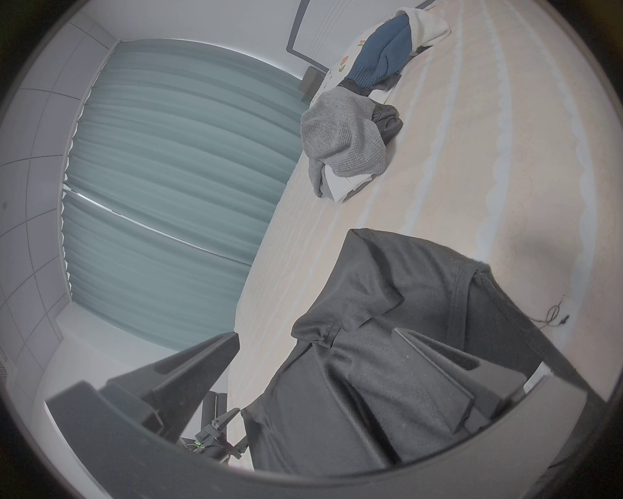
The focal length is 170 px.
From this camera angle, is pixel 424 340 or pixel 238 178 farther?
pixel 238 178

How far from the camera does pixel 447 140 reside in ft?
0.420

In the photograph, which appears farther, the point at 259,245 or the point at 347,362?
the point at 259,245

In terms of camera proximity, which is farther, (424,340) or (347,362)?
(347,362)

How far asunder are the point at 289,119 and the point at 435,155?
1.477 metres

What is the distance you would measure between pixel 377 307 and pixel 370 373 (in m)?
0.062

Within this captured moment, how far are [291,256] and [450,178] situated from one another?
381 millimetres

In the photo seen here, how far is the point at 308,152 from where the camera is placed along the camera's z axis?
0.293 m

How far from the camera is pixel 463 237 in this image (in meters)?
0.102

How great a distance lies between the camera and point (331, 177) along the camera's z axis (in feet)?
0.910

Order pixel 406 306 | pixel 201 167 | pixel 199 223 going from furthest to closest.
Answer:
pixel 199 223 → pixel 201 167 → pixel 406 306

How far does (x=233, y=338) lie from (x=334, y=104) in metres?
0.320

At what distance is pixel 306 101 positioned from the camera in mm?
1167

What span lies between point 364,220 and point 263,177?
1.267 metres

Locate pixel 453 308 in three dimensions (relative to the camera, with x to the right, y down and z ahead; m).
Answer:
(0.097, 0.040, 0.090)

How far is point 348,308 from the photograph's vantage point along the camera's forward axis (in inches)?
6.19

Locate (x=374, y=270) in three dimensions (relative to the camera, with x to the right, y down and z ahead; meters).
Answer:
(0.059, 0.019, 0.149)

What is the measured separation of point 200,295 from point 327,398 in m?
1.761

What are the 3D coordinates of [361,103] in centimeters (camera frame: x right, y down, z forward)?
(8.0, -22.8, 20.4)

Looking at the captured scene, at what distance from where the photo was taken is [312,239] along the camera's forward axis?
356mm

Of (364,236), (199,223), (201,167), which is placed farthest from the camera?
(199,223)

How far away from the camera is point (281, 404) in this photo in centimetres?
22.0

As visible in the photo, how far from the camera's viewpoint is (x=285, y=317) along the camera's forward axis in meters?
0.342
